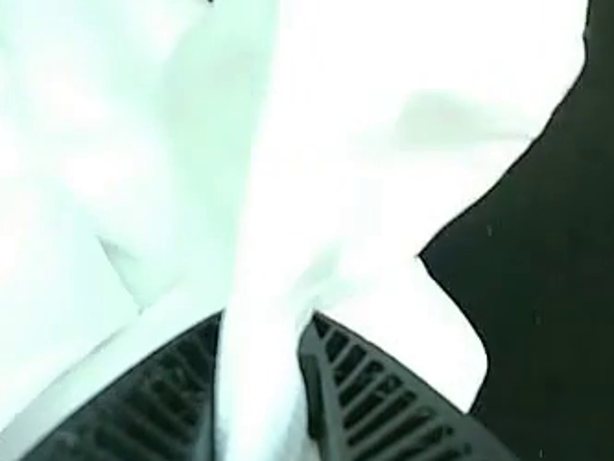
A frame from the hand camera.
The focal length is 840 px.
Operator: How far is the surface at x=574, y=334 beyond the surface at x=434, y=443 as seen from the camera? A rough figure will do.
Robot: around 13 cm
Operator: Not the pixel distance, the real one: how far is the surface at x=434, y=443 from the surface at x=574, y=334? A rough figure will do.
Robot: around 14 cm
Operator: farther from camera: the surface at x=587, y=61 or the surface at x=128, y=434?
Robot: the surface at x=587, y=61
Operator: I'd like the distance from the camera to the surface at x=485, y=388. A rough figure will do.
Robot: around 23 cm
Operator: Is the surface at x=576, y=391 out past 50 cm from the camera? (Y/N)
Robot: N
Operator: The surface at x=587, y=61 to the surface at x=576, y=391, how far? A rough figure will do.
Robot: around 9 cm
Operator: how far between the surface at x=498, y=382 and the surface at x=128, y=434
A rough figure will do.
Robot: around 15 cm
